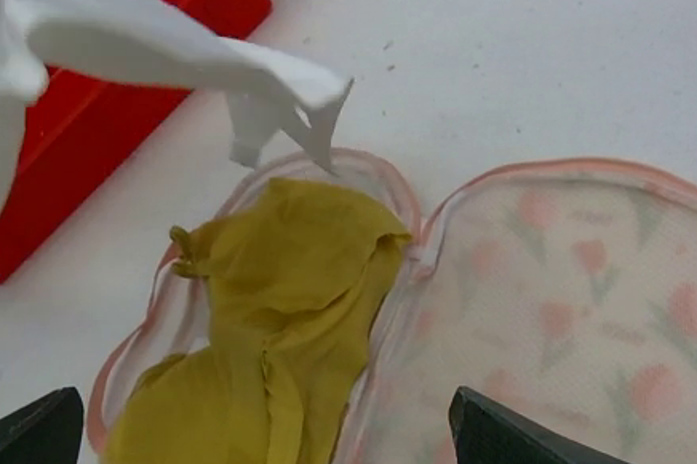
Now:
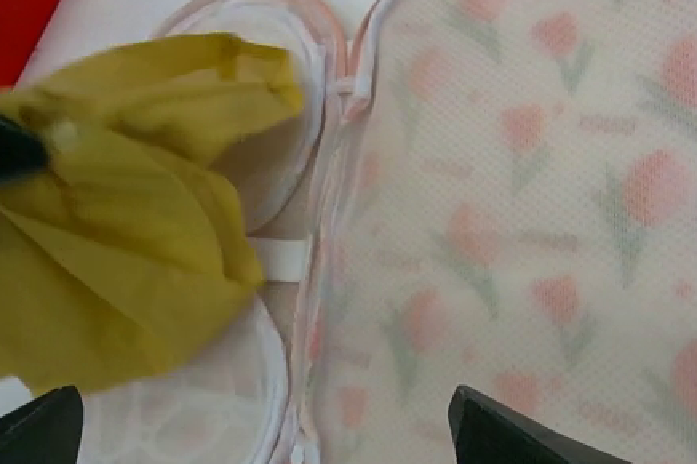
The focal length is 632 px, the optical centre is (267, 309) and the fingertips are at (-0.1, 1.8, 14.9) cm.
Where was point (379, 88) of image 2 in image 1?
[442, 262]
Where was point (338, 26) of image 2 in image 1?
[415, 204]
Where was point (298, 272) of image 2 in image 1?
[352, 395]
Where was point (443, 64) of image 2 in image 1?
[498, 256]
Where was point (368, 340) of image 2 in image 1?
out of view
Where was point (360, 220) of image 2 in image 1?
[410, 363]
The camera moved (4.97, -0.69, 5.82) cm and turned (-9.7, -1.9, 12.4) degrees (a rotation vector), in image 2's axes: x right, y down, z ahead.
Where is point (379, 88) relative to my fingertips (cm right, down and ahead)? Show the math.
In image 1: (442, 262)
Lens distortion: small
Corrected for the turn = (442, 262) rotated by (9.7, 1.9, -12.4) degrees = (444, 111)
Shift in x = 444 − 379 = 65 px
Pixels from centre = 444 − 267 = 177 px
Depth = (focal length × move right − pixels from centre × move ahead) ÷ shift = (632 × 4.97 − 177 × 5.82) ÷ 65 = (3141.04 − 1030.14) ÷ 65 = 2110.9 ÷ 65 = 32.5 cm
Right of the camera = (x − centre x) × depth ÷ focal length = (379 − 267) × 32.5 ÷ 632 = 5.8 cm
Down from the camera = (y − centre y) × depth ÷ focal length = (88 − 309) × 32.5 ÷ 632 = -11.4 cm
From the fingertips = (right, down, depth) − fingertips = (5.8, -11.4, 32.5) − (-0.1, 1.8, 14.9) = (5.9, -13.2, 17.6) cm
If I closed now, would that point be between the fingertips? no
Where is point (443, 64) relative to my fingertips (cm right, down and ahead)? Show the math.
In image 1: (498, 256)
Lens distortion: small
Corrected for the turn = (498, 256) rotated by (9.7, 1.9, -12.4) degrees = (501, 91)
Shift in x = 501 − 443 = 58 px
Pixels from centre = 501 − 267 = 234 px
Depth = (focal length × move right − pixels from centre × move ahead) ÷ shift = (632 × 4.97 − 234 × 5.82) ÷ 58 = (3141.04 − 1361.88) ÷ 58 = 1779.16 ÷ 58 = 30.7 cm
Right of the camera ≈ 8.7 cm
Down from the camera ≈ -12.0 cm
From the fingertips = (right, down, depth) − fingertips = (8.7, -12.0, 30.7) − (-0.1, 1.8, 14.9) = (8.8, -13.8, 15.8) cm
If I closed now, would that point be between the fingertips? no
